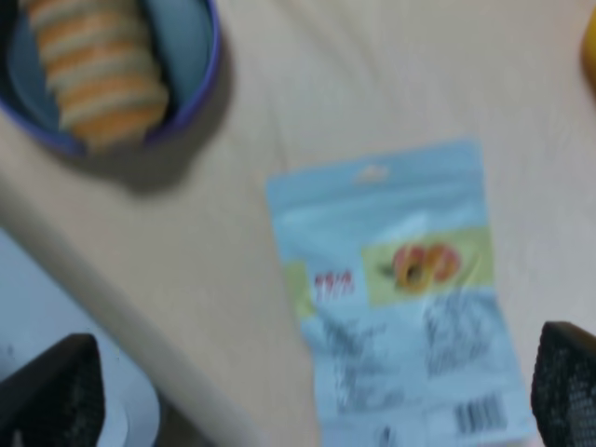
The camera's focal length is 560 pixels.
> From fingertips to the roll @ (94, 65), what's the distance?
~236 mm
